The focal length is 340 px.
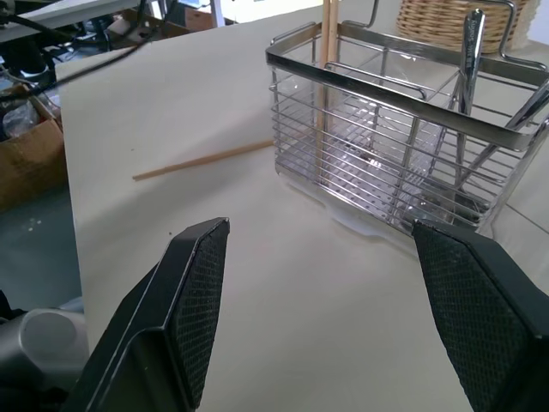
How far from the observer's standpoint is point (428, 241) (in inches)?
3.53

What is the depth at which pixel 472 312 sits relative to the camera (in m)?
0.069

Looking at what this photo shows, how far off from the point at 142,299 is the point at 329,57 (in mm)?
303

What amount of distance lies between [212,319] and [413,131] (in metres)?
0.189

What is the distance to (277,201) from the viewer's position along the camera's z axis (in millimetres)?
342

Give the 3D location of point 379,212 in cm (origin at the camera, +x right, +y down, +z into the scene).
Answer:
(9.7, 0.6, 30.1)

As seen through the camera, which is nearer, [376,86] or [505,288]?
[505,288]

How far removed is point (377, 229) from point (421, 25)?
416 millimetres

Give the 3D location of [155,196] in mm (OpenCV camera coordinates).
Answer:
(-122, -9, 358)

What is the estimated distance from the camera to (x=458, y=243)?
0.076m

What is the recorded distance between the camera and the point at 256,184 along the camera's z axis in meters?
0.362

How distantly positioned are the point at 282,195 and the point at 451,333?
27.5 centimetres

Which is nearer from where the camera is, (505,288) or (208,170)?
(505,288)

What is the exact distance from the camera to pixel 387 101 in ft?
0.688

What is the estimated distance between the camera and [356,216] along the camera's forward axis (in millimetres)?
312

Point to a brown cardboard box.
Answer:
(26, 164)

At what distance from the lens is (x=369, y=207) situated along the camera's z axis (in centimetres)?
30.7

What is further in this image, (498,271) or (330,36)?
(330,36)
